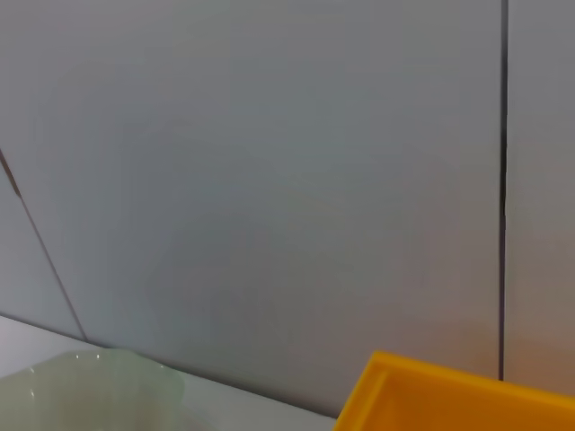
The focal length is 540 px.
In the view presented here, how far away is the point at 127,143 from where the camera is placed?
0.37 meters

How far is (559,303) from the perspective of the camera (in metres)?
0.30

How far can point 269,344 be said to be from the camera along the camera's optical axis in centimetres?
42.6

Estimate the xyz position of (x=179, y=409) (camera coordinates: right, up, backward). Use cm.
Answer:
(-8.6, -14.5, -41.1)

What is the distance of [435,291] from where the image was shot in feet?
1.08

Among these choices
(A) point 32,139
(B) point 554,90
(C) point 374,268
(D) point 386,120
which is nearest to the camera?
(B) point 554,90

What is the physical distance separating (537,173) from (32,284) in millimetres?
481

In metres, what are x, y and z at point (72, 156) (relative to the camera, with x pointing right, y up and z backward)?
(-0.165, 0.045, -0.410)

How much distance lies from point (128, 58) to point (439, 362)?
0.27 meters

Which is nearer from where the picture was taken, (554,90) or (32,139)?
(554,90)

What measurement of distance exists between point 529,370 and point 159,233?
26.7 centimetres

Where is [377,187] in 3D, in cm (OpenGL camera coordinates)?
(4.8, 1.7, -30.8)

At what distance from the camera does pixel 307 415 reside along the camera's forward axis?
0.43m

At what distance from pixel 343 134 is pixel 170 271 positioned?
0.20 meters

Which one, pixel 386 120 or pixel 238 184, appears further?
pixel 238 184

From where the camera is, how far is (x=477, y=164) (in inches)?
10.84

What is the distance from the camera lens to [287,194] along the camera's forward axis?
34.0 cm

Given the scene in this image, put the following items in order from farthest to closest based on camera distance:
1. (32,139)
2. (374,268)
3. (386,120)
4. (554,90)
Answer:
(32,139)
(374,268)
(386,120)
(554,90)

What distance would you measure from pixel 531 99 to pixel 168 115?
0.685 ft

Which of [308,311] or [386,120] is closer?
[386,120]

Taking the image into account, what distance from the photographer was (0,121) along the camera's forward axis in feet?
1.41

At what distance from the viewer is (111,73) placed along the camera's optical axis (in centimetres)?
34.5

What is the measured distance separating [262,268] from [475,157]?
171mm
